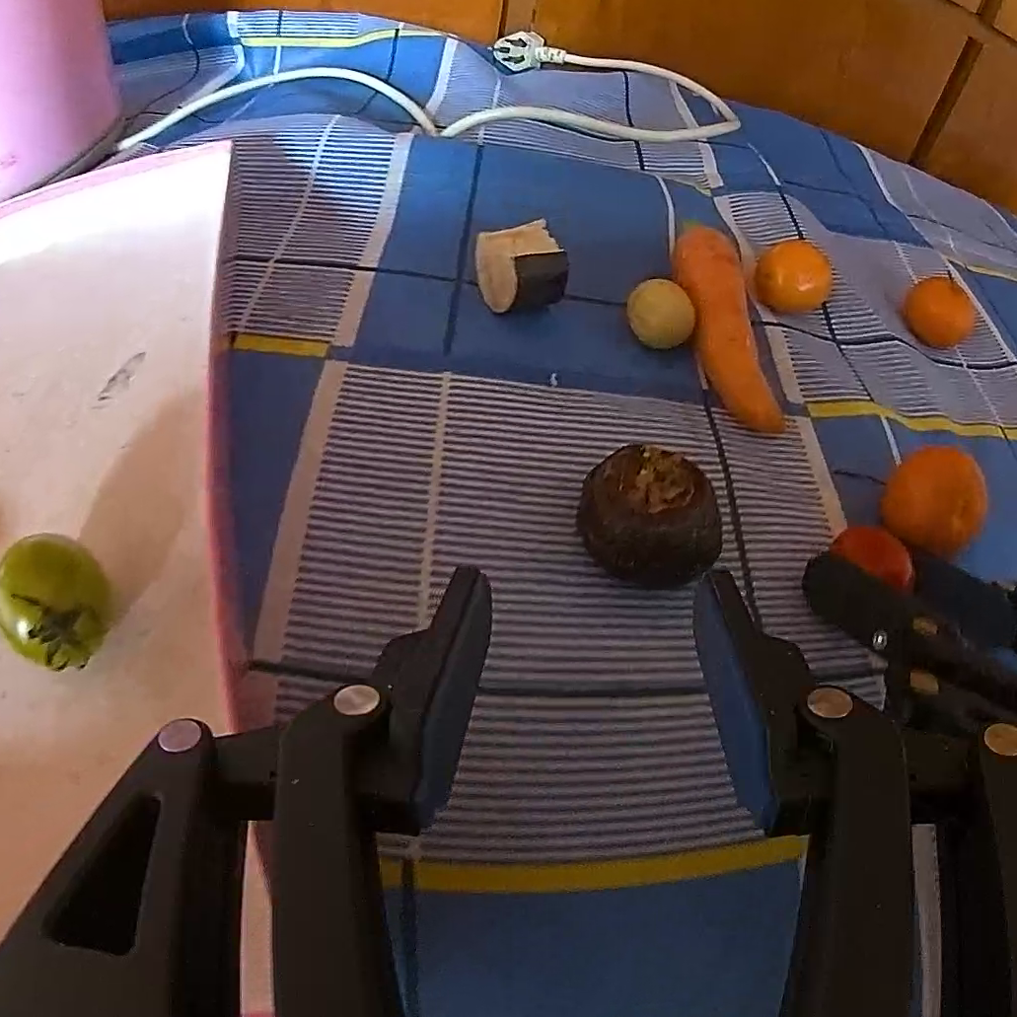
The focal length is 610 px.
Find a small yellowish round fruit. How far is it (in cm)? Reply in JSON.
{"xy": [657, 305], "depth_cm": 22.2}
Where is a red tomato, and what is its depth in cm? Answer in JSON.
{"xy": [871, 549], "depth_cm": 16.6}
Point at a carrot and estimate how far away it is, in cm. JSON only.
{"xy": [706, 269], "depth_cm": 23.8}
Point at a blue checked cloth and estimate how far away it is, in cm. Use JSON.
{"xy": [410, 434], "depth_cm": 18.0}
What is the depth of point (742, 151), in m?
0.345
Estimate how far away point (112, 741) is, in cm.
9.7
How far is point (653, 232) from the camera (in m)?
0.277
